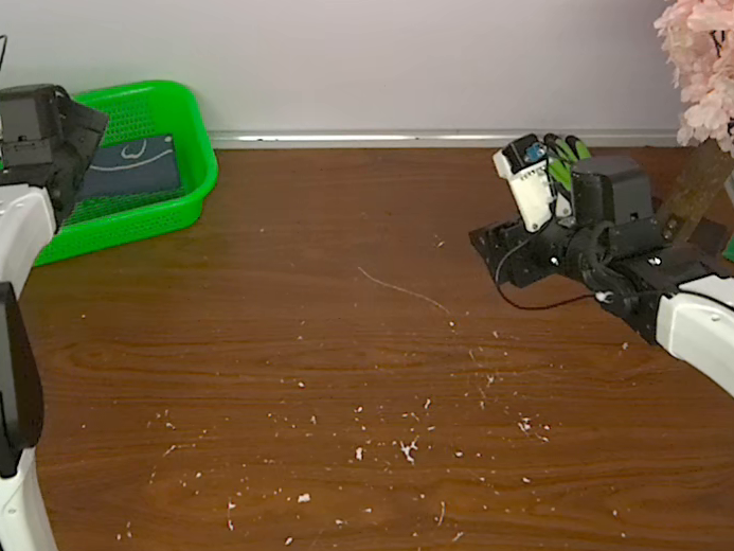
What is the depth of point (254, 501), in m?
0.872
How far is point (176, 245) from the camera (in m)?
1.104
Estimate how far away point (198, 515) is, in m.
0.865
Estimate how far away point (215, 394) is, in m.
0.961
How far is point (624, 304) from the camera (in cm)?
62.4
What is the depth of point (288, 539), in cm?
84.1
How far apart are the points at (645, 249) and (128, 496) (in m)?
0.620
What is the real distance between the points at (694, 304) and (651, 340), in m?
0.056
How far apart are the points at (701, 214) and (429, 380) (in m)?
0.428
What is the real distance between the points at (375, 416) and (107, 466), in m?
0.325
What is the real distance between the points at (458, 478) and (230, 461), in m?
0.266
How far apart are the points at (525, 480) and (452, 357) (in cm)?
17.4
